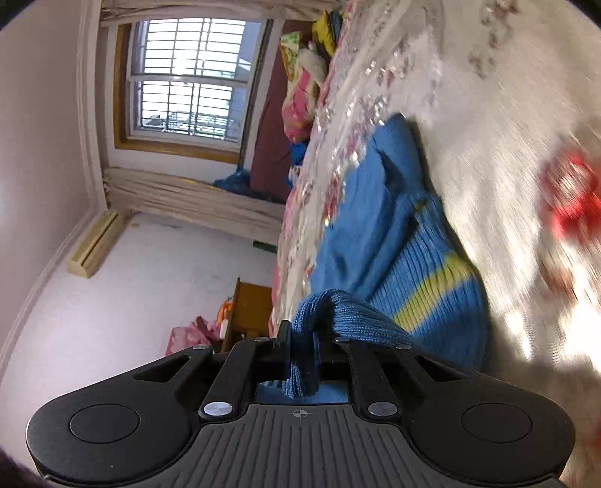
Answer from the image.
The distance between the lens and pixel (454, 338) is 0.14 metres.
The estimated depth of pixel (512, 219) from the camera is 0.11 metres.
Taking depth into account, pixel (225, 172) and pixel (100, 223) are 1.48 metres apart.
